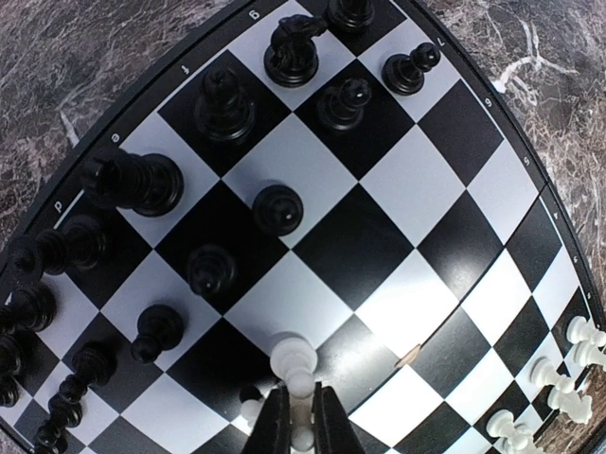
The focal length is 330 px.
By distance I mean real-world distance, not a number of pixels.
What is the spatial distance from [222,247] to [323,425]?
6.1 cm

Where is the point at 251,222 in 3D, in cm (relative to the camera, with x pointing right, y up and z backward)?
(-1.4, 0.2, -10.2)

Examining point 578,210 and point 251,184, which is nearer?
point 251,184

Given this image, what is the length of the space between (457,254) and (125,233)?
119mm

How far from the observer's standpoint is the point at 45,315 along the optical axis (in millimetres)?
89

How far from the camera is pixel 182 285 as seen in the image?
0.329ft

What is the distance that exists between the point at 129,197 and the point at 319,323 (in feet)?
0.238

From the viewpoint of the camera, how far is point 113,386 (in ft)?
0.327

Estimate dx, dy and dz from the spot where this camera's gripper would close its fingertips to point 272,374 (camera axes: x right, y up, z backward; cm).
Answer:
(-1.0, 0.3, -1.4)

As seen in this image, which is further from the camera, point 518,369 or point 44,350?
point 518,369

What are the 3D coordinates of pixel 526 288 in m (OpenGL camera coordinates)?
(0.106, -0.027, -0.120)

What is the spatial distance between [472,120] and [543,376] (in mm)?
132

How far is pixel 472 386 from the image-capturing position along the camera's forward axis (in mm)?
120

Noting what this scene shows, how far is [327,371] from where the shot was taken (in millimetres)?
109

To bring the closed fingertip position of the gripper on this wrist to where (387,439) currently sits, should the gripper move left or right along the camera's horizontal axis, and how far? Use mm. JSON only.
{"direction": "right", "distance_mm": 38}

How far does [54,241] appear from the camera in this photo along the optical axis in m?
0.068

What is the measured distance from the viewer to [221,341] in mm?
103

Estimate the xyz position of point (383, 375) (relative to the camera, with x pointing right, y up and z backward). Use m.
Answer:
(0.034, -0.056, -0.113)

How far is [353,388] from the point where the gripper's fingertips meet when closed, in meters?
0.028

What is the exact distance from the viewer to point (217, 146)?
0.323ft

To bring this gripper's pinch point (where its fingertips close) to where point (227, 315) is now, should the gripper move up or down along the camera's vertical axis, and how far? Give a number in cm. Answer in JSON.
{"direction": "up", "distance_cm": 2.5}

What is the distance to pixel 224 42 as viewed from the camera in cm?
9.6

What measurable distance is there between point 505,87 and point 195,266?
0.532ft

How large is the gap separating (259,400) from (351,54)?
12.7 centimetres
